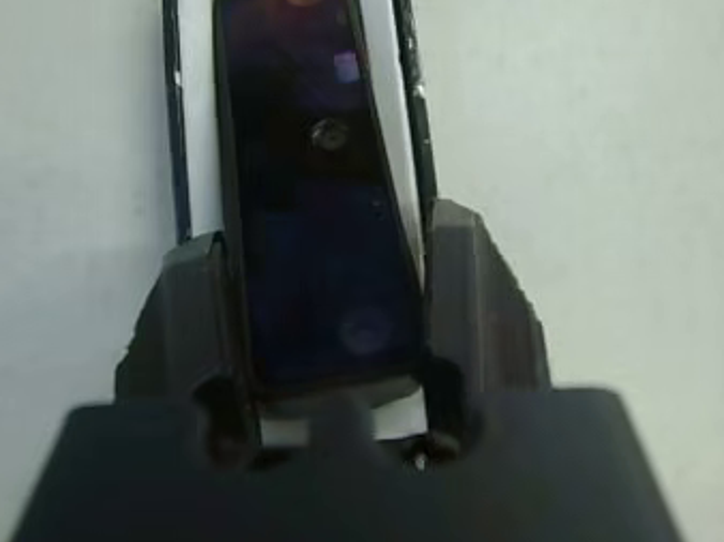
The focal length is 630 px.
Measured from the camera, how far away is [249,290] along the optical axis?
0.357ft

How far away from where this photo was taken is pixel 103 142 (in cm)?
14.0

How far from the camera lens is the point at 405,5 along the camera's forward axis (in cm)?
13.1

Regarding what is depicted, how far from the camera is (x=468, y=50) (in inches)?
6.03

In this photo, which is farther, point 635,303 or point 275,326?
point 635,303

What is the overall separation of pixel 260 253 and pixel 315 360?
0.069 feet

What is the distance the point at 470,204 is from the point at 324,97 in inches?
1.86

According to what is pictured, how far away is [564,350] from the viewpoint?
14.5cm

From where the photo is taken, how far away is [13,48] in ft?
0.462

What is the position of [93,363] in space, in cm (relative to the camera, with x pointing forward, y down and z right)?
(13.3, 1.9, -5.6)

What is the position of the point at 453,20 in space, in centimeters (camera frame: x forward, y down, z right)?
(15.4, -6.1, 2.2)

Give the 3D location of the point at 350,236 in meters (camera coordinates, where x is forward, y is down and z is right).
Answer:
(0.111, -0.006, -0.002)

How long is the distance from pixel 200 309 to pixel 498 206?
83 millimetres

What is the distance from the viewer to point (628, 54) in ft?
0.519

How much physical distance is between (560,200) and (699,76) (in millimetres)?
51

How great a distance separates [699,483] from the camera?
0.144m

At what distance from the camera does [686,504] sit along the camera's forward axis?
0.469 feet

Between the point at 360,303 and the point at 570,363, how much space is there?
0.062m

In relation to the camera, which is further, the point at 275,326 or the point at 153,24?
the point at 153,24

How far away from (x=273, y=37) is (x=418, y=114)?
3.2 centimetres
